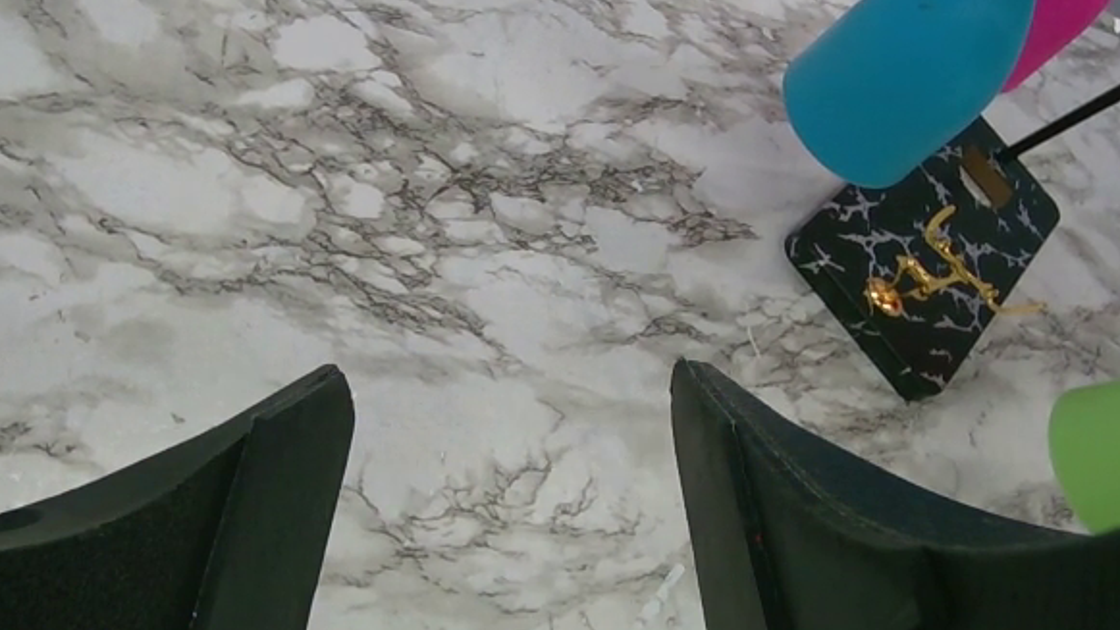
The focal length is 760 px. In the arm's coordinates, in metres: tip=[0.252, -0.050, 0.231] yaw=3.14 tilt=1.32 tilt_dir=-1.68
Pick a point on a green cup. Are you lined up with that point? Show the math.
Green cup: at (1103, 426)
Where the gripper would land if lowered straight down: (341, 515)
Gap right in the picture: about 0.309 m
Gap up in the picture: about 0.031 m
Picture right, in the arm's axes = (cos(yaw), sin(yaw)) = (cos(3.14), sin(3.14)) = (-1.000, 0.002)
Picture up, in the arm's axes = (-sin(yaw), cos(yaw)) = (-0.002, -1.000)
Move = gap right * picture right + gap up * picture up = 0.309 * (-1.000, 0.002) + 0.031 * (-0.002, -1.000) = (-0.309, -0.030) m
Goal = tip + move = (0.252, -0.050) + (-0.309, -0.030) = (-0.057, -0.080) m
Distance to move = sqrt((-0.309)^2 + (-0.030)^2) = 0.310 m
Lined up (within 0.02 m)? 0.310 >= 0.02, so no
